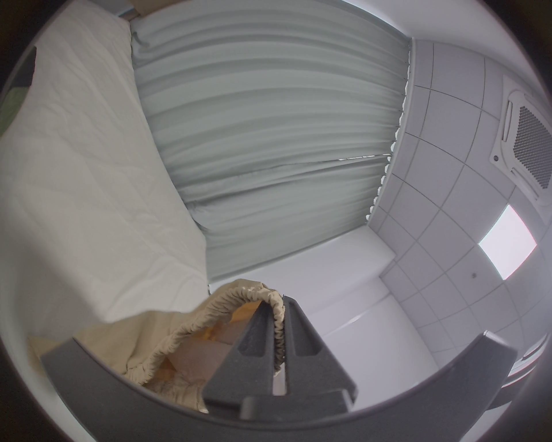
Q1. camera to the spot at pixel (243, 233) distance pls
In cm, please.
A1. Maybe 161.0cm.

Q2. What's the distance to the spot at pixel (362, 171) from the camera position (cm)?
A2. I'd say 163.0cm.

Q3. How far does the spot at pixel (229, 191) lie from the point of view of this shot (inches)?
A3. 49.0in.

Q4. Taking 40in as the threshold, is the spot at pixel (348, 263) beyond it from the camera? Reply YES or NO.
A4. YES

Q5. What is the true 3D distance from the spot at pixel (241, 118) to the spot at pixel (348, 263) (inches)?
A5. Best guess: 88.2in.

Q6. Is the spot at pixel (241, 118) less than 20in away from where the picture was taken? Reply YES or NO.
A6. NO

